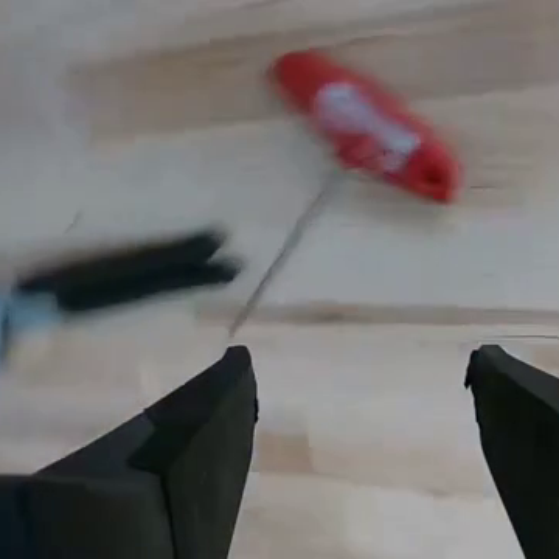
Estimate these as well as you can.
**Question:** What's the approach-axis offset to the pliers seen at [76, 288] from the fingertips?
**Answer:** Approx. 12.4 centimeters.

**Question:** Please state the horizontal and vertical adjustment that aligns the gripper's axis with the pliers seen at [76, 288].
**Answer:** Move 12.5 centimeters to the left and 3.0 centimeters down.

